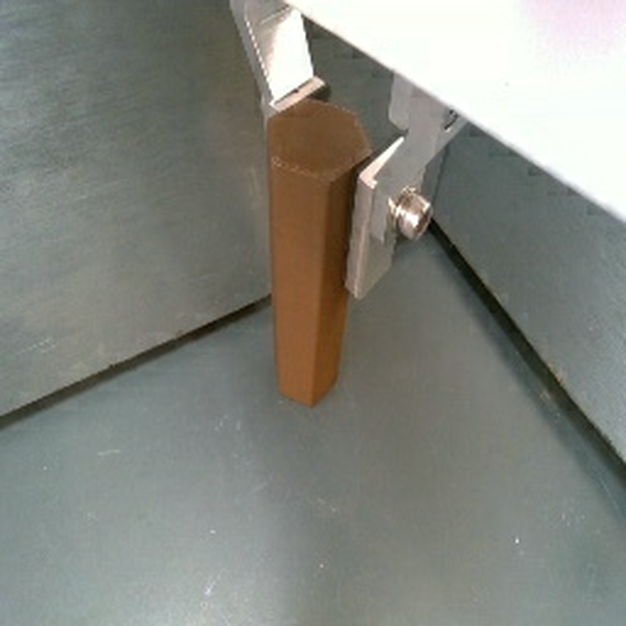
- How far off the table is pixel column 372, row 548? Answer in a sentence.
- It's 0.0 centimetres up.
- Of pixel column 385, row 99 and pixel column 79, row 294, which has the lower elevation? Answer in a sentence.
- It's pixel column 79, row 294.
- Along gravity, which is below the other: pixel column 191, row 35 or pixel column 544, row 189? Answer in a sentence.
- It's pixel column 544, row 189.
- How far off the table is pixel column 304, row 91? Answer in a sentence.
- Its height is 9.7 centimetres.
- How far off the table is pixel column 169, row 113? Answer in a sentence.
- It's 6.8 centimetres up.
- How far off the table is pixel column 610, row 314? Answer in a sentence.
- It's 3.4 centimetres up.
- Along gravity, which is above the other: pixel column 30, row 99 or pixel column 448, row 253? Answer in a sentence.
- It's pixel column 30, row 99.
